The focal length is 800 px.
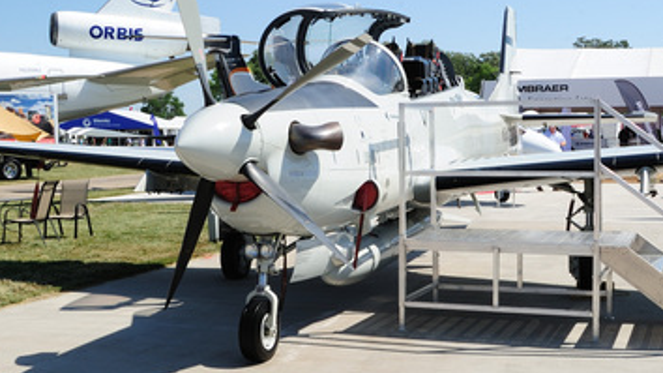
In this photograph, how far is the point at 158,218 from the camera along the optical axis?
17957mm

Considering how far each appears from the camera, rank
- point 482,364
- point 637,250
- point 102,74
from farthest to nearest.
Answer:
point 102,74 → point 637,250 → point 482,364

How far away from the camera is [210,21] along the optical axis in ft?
94.4

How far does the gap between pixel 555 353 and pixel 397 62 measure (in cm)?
325

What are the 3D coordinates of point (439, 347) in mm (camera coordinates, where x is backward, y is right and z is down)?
(-7056, 944, 1397)

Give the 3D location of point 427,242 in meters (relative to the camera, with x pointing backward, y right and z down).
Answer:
(-7.34, 0.88, 0.51)

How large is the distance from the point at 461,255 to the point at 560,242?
5299 mm

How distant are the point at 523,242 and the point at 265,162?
8.34 ft

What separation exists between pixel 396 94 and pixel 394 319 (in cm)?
227

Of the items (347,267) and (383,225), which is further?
(383,225)

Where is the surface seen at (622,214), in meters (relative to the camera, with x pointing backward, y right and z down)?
(-17.42, 6.46, 0.63)

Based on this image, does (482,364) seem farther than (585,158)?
No

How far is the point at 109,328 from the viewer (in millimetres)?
8068

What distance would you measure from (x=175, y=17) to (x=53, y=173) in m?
10.7

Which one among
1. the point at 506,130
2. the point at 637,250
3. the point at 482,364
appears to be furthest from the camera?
the point at 506,130

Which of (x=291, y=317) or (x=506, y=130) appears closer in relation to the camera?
(x=291, y=317)

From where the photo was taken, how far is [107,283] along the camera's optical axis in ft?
34.7

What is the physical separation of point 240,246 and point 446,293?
2.84 m

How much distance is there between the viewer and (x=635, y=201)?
2087 cm

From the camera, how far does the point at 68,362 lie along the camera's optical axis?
22.6 ft

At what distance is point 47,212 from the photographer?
1442 centimetres

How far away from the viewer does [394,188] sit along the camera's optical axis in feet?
25.4

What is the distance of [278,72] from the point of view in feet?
27.8
